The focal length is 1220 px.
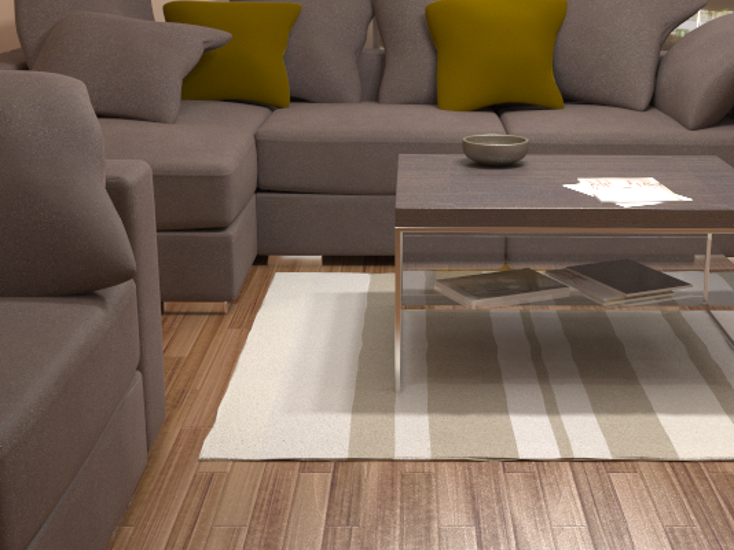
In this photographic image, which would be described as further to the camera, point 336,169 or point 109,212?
point 336,169

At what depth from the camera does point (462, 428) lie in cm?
329

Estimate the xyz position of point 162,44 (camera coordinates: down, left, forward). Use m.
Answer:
(-0.91, 0.80, 4.87)

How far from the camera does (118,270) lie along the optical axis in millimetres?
2614

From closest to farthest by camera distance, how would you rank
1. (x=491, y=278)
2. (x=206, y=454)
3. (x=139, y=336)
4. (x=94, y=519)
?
(x=94, y=519)
(x=139, y=336)
(x=206, y=454)
(x=491, y=278)

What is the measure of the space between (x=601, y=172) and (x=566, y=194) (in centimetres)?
38

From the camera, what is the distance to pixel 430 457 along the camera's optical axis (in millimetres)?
3115

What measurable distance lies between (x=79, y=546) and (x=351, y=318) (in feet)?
6.51

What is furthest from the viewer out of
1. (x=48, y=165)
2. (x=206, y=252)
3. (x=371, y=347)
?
(x=206, y=252)

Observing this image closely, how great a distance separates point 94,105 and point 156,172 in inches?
30.4

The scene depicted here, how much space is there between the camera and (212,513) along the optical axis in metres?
2.85

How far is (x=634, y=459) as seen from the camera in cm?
309

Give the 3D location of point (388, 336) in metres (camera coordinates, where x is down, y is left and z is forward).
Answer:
(0.20, -0.07, 4.05)

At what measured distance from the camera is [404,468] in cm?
307

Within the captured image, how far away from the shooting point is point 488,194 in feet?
11.7

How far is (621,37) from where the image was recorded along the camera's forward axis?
203 inches

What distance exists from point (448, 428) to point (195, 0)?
11.4ft

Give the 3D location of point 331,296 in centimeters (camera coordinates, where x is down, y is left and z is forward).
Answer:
(8, 13, 451)

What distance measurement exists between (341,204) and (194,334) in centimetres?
99

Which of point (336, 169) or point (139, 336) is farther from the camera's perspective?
point (336, 169)

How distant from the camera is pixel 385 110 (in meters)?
5.08

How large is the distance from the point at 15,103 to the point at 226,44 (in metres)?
2.76

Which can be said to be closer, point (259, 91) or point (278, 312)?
point (278, 312)
